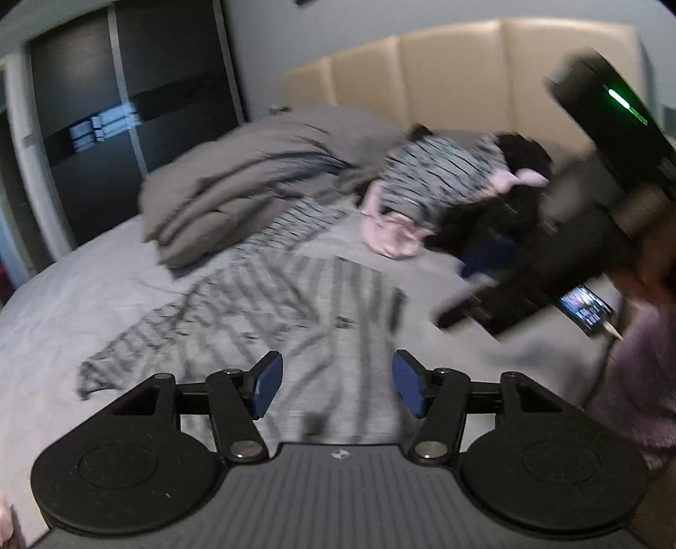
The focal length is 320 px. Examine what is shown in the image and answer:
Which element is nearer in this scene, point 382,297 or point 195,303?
point 382,297

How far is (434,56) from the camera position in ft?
3.013

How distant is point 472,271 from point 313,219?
548mm

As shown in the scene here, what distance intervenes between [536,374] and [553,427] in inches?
10.82

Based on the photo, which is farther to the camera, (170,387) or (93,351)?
(93,351)

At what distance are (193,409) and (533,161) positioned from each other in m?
0.754

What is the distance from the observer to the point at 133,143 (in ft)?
6.226

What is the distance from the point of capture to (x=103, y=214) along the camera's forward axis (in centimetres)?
191.8

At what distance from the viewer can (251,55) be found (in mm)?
1983

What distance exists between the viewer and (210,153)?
2.629ft

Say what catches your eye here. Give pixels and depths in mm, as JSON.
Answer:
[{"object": "lit phone", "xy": [585, 311], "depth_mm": 316}, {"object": "beige headboard", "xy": [444, 72], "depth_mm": 930}]

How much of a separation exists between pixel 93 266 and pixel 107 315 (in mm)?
508

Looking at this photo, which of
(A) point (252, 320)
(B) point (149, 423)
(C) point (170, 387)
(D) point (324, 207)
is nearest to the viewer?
(B) point (149, 423)

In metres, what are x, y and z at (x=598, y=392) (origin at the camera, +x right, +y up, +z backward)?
(0.266, -0.114, -0.228)

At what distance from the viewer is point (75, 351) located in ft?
1.405

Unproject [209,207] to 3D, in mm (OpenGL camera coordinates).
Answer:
(-309, 176, -685)

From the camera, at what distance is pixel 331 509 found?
4.4 cm

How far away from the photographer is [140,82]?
1728mm
